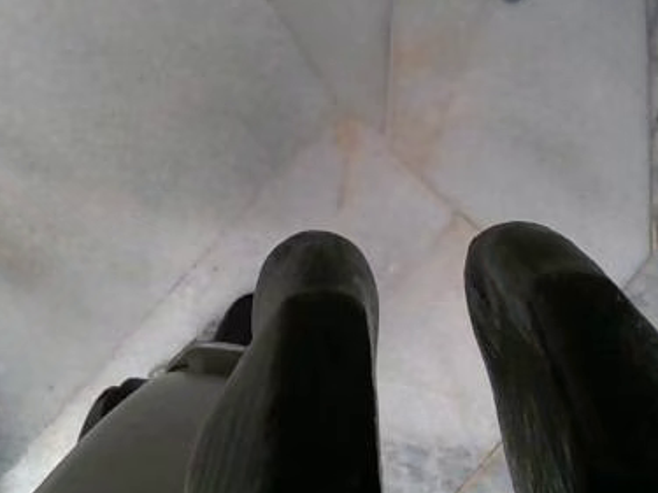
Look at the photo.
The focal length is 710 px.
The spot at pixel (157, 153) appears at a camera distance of 640 millimeters.
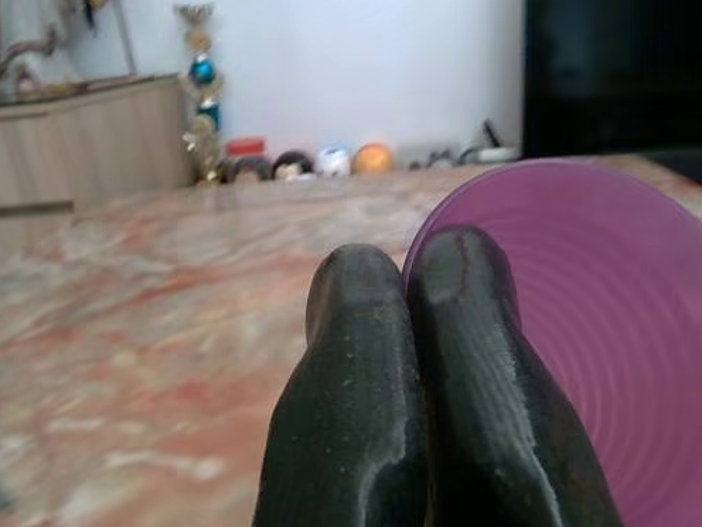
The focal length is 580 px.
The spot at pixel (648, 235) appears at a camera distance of 122 millimeters.
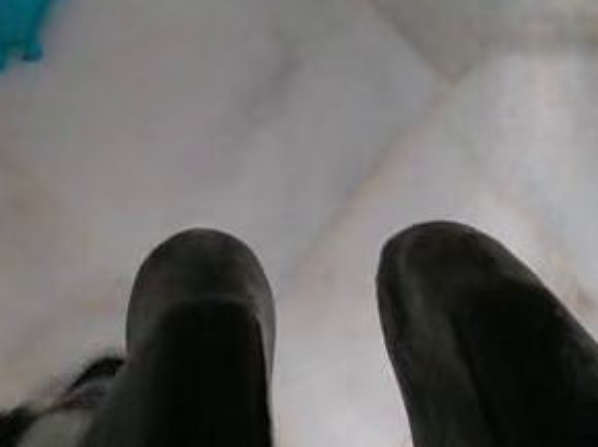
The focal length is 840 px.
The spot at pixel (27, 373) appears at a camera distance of 605 millimeters.
